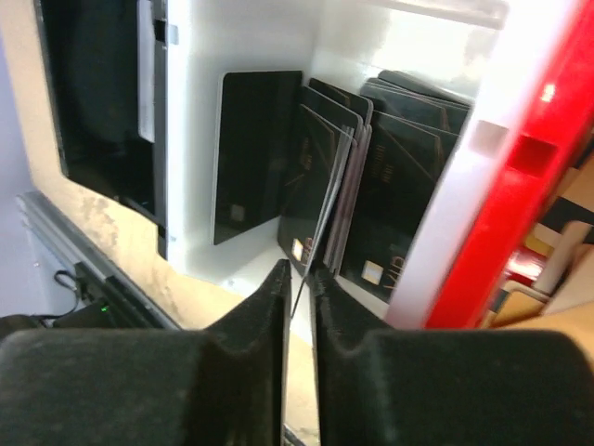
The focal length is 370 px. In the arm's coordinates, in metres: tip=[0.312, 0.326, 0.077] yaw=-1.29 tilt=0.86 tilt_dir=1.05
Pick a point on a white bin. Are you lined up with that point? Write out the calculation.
White bin: pixel (194, 139)
Where the gripper would land if lowered vertically: (357, 237)
Error right in the image ≈ -0.045 m
Error up in the image ≈ 0.049 m
Image right, in the arm's axes = (cos(yaw), sin(yaw)) = (cos(-1.29), sin(-1.29)) = (0.277, -0.961)
Image up, in the arm's axes = (-sin(yaw), cos(yaw)) = (0.961, 0.277)
Move = error right × image right + error up × image up = -0.045 × (0.277, -0.961) + 0.049 × (0.961, 0.277) = (0.035, 0.057) m
Goal = tip + move = (0.312, 0.326) + (0.035, 0.057) = (0.347, 0.383) m
Length of the move = √(0.035² + 0.057²) = 0.067 m
Lined up (within 0.02 m)? 0.067 ≥ 0.02, so no
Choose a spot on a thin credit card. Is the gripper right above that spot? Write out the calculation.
Thin credit card: pixel (325, 218)
Where the gripper would land if lowered vertically: (357, 237)
Error right in the image ≈ -0.014 m
Error up in the image ≈ 0.008 m
Image right, in the arm's axes = (cos(yaw), sin(yaw)) = (cos(-1.29), sin(-1.29)) = (0.277, -0.961)
Image up, in the arm's axes = (-sin(yaw), cos(yaw)) = (0.961, 0.277)
Move = error right × image right + error up × image up = -0.014 × (0.277, -0.961) + 0.008 × (0.961, 0.277) = (0.004, 0.016) m
Goal = tip + move = (0.312, 0.326) + (0.004, 0.016) = (0.316, 0.342) m
Length of the move = √(0.004² + 0.016²) = 0.016 m
Lined up (within 0.02 m)? 0.016 < 0.02, so yes
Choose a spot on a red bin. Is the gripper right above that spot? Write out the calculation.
Red bin: pixel (501, 204)
Where the gripper would land if lowered vertically: (357, 237)
Error right in the image ≈ 0.072 m
Error up in the image ≈ 0.042 m
Image right, in the arm's axes = (cos(yaw), sin(yaw)) = (cos(-1.29), sin(-1.29)) = (0.277, -0.961)
Image up, in the arm's axes = (-sin(yaw), cos(yaw)) = (0.961, 0.277)
Move = error right × image right + error up × image up = 0.072 × (0.277, -0.961) + 0.042 × (0.961, 0.277) = (0.060, -0.058) m
Goal = tip + move = (0.312, 0.326) + (0.060, -0.058) = (0.372, 0.268) m
Length of the move = √(0.060² + (-0.058)²) = 0.083 m
Lined up (within 0.02 m)? 0.083 ≥ 0.02, so no
